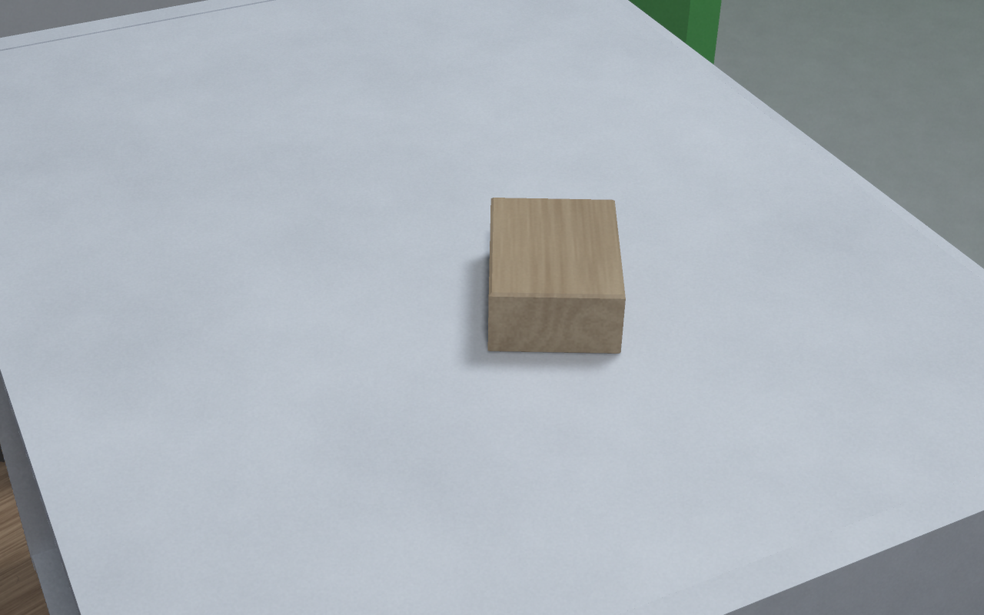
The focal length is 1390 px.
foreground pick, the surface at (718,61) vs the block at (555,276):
block at (555,276)
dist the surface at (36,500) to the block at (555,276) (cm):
34.0
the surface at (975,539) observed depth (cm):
31.5
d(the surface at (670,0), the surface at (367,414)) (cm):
138.3
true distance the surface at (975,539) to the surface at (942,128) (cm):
227.1
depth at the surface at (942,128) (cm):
244.9
